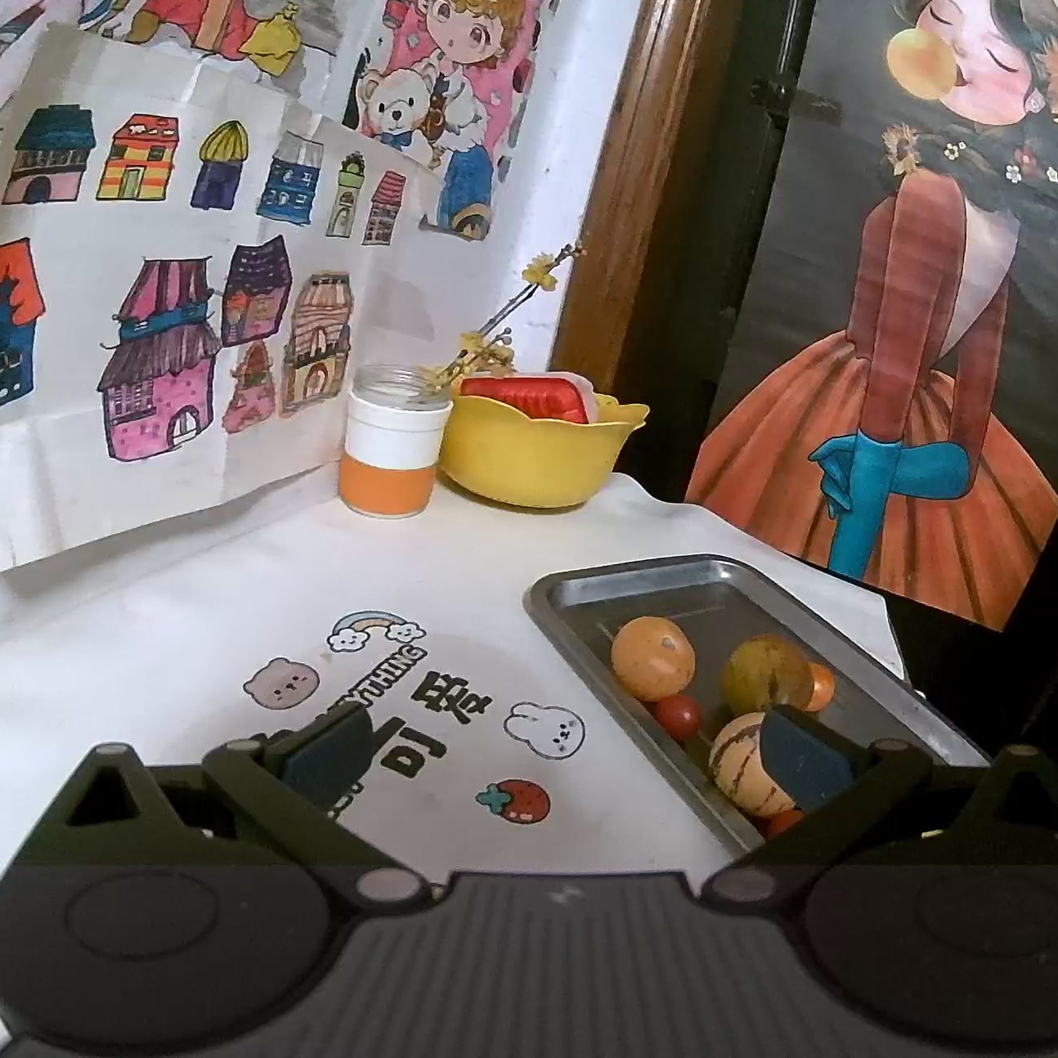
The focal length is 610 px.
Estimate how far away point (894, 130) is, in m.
0.608
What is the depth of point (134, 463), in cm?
26.9
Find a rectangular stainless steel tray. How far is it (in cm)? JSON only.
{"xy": [722, 602], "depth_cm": 45.6}
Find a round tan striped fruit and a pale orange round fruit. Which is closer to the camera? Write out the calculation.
Round tan striped fruit: pixel (735, 768), depth: about 25.4 cm
Pale orange round fruit: pixel (653, 661), depth: about 31.9 cm
Comparison: 25.4 < 31.9
Closer to the camera: round tan striped fruit
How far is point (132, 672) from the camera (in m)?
0.236
